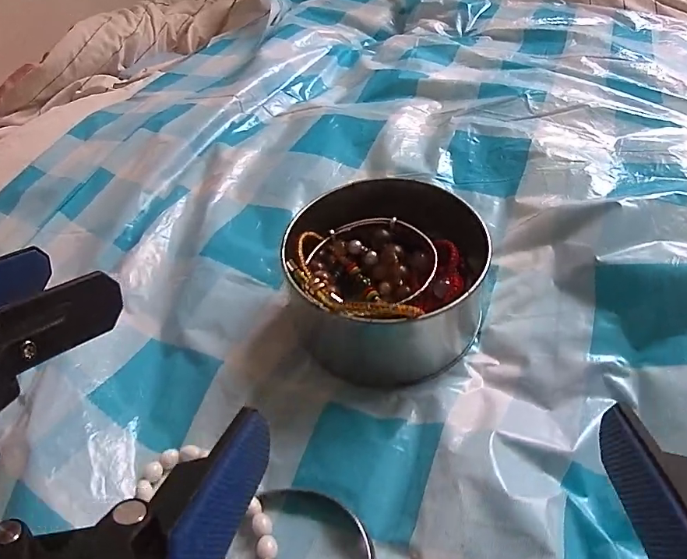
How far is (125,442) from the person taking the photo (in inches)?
7.74

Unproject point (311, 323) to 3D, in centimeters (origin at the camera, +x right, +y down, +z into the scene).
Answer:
(-1.4, 1.9, 21.0)

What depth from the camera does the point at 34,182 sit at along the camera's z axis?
366 mm

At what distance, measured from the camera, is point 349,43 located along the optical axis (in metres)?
0.559

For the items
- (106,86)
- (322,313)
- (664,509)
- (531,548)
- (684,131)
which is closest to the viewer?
(664,509)

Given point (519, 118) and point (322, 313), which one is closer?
point (322, 313)

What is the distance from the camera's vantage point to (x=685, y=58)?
1.394 ft

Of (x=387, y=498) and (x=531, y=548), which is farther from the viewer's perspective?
(x=387, y=498)

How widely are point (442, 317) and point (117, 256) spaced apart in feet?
0.781

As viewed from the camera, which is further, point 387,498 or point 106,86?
point 106,86

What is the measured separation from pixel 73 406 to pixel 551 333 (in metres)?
0.234

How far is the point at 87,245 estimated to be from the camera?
0.325 m

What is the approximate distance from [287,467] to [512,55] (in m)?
0.476

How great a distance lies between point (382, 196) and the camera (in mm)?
254

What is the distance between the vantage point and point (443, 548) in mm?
150

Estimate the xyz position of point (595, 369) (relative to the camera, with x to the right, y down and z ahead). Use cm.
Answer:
(11.3, 4.1, 19.3)

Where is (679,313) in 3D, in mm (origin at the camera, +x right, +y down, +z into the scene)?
(155, 16, 183)

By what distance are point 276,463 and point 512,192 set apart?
20.9 cm

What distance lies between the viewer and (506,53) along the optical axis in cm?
47.4

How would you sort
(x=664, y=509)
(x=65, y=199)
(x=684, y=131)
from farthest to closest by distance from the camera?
(x=65, y=199) → (x=684, y=131) → (x=664, y=509)

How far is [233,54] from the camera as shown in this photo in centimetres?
54.2

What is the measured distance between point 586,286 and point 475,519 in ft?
0.437

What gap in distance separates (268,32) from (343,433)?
536mm
